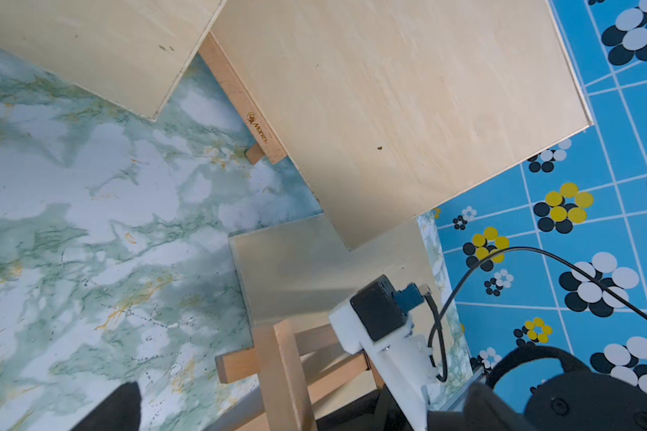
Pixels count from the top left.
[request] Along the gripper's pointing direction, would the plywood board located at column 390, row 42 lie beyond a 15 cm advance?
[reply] Yep
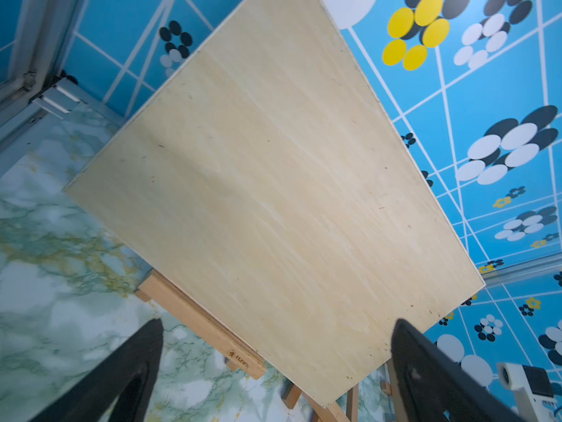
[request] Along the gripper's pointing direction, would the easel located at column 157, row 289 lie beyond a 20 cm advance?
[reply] Nope
